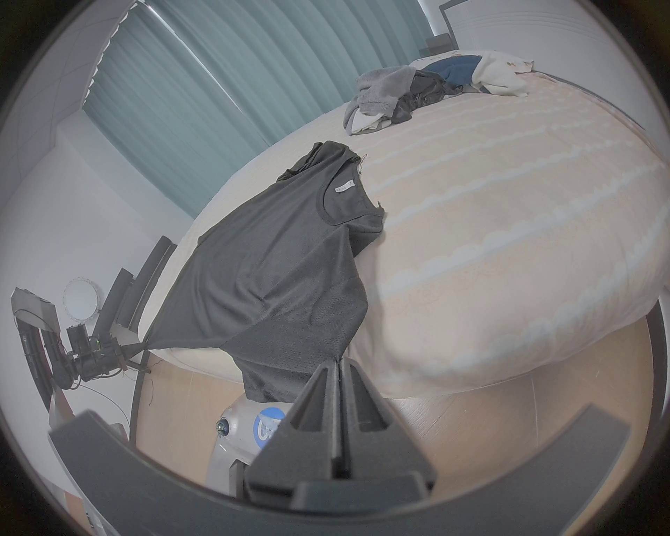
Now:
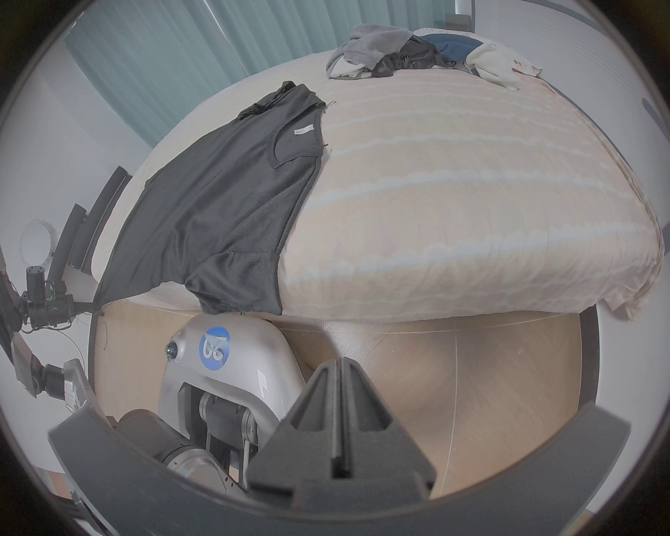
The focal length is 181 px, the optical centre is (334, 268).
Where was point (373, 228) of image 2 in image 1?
[465, 318]
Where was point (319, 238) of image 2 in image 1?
[400, 337]
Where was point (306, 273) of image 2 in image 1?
[387, 378]
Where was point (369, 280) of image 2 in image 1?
[463, 376]
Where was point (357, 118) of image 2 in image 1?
[399, 173]
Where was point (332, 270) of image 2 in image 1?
[419, 373]
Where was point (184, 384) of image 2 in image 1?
[236, 461]
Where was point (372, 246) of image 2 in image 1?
[467, 340]
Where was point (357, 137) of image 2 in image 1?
[408, 198]
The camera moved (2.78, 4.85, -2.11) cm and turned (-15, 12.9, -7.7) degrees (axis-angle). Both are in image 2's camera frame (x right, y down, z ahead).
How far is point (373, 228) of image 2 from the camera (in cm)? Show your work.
Match in image 1: (465, 318)
Lens distortion: too large to triangulate
Estimated depth ~ 15.5 cm
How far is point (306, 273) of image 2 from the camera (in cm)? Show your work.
Match in image 1: (387, 378)
Lens distortion: too large to triangulate
Estimated depth ~ 17.4 cm
